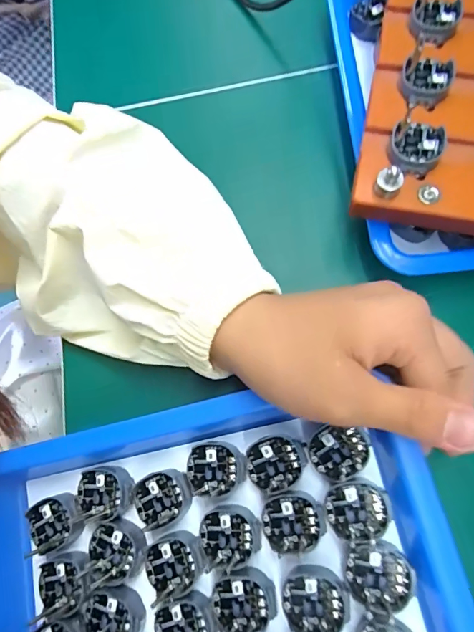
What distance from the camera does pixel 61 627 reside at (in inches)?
7.89

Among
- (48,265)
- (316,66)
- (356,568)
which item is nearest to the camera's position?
(356,568)

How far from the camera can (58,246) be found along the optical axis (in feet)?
0.67

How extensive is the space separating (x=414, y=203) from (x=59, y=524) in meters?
0.24

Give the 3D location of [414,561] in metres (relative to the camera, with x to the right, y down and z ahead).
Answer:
(0.078, 0.108, 0.184)

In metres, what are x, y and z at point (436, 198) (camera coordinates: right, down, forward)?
(0.095, -0.056, 0.200)

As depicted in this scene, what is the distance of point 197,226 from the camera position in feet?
0.70

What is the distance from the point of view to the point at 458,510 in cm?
20.2

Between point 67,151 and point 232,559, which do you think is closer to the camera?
point 232,559

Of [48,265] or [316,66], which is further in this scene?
[316,66]

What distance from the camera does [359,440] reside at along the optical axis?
0.20m

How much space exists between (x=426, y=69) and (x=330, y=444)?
0.646ft

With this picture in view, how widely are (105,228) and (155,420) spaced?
92 millimetres

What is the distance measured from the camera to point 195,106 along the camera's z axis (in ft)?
0.96

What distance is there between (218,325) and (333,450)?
8.2 cm

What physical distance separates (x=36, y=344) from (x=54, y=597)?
9.33 inches

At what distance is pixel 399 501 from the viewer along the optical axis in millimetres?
195

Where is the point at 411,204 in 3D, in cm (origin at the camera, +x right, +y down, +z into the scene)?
(8.4, -5.4, 20.2)

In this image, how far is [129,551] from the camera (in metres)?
0.20

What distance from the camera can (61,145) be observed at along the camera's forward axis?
0.730 ft

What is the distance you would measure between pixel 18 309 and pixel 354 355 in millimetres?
368

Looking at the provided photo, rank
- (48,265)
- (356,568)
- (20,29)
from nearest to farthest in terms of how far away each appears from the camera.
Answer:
(356,568), (48,265), (20,29)
